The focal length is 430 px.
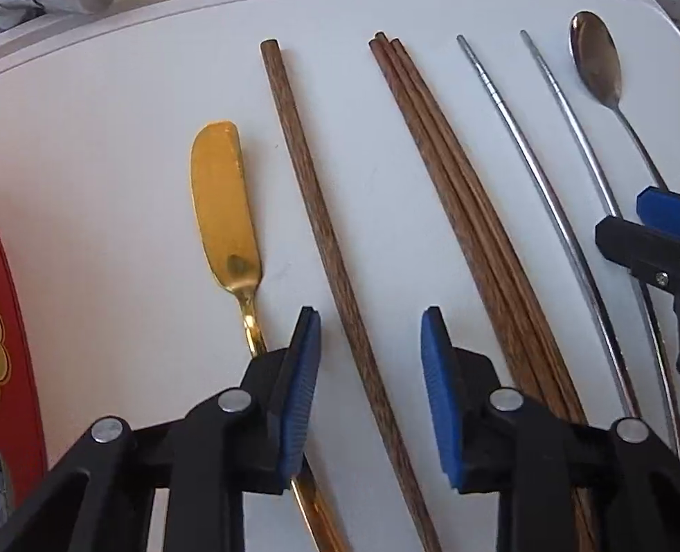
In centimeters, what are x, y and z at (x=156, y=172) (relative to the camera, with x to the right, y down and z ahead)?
(-6.8, -3.6, 14.2)

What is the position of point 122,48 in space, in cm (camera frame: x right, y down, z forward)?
(-10.1, -9.8, 15.3)

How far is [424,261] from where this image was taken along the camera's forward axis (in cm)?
14.3

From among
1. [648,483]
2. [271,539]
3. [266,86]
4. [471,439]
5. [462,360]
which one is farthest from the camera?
[266,86]

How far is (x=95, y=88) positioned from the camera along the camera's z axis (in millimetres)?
148

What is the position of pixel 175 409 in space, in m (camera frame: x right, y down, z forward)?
(-0.053, 0.044, 0.126)

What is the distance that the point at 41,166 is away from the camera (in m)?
0.139

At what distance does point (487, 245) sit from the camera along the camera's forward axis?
142mm

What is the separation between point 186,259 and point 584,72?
0.624 feet

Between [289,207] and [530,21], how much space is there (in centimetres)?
16.2

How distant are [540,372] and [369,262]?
0.071 m

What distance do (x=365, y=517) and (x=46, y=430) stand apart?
0.374 ft

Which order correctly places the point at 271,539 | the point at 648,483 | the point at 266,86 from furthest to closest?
the point at 266,86 > the point at 271,539 > the point at 648,483

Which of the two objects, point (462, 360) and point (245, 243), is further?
point (245, 243)

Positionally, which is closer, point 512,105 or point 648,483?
point 648,483

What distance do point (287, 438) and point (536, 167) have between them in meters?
0.137

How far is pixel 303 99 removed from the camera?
0.153m

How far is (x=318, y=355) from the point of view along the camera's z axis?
0.123 metres

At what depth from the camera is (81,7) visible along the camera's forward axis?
141 mm

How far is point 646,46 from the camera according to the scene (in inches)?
7.30

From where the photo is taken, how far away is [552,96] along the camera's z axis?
0.165 m

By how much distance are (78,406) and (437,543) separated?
0.422ft
